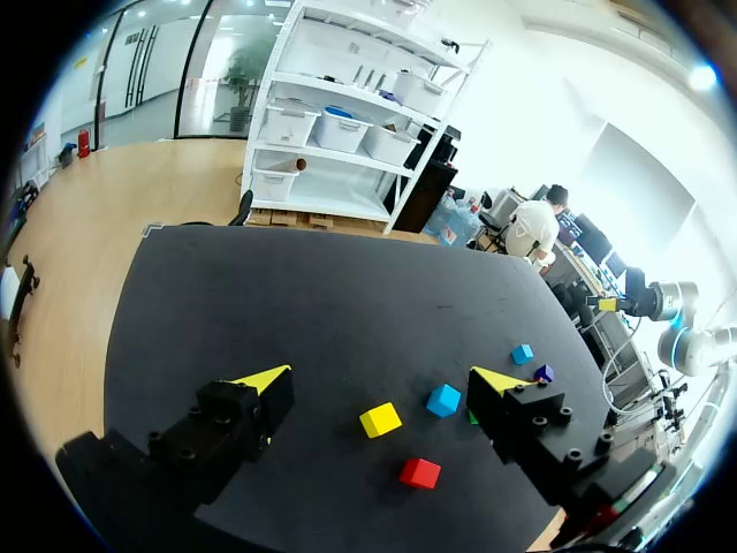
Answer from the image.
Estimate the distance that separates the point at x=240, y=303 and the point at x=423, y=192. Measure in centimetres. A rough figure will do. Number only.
184
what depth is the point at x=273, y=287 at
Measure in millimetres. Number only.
321
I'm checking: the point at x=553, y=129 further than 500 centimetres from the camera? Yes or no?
No
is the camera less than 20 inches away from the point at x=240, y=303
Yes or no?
Yes
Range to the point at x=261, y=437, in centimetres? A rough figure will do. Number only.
8
